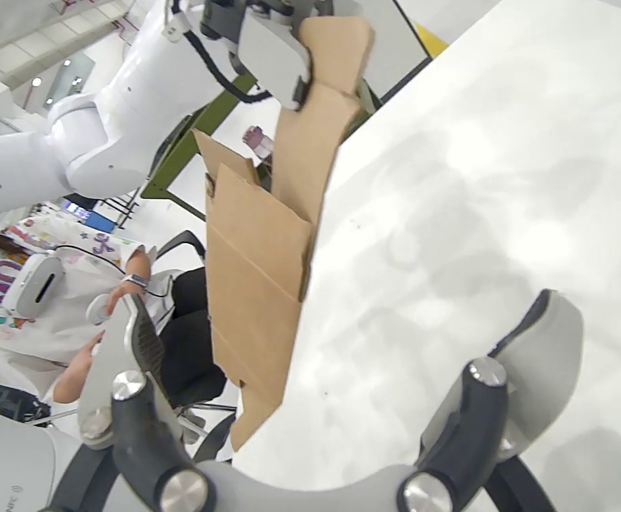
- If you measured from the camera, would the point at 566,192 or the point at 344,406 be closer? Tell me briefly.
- the point at 566,192
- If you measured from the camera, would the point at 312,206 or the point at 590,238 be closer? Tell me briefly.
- the point at 312,206
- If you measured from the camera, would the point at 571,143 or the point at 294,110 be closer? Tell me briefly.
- the point at 294,110
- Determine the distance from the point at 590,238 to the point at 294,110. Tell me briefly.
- Just about 23.1 cm.
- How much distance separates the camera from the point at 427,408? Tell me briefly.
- Around 24.9 cm.
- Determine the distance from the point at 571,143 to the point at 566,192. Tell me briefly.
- 5.1 cm or so.
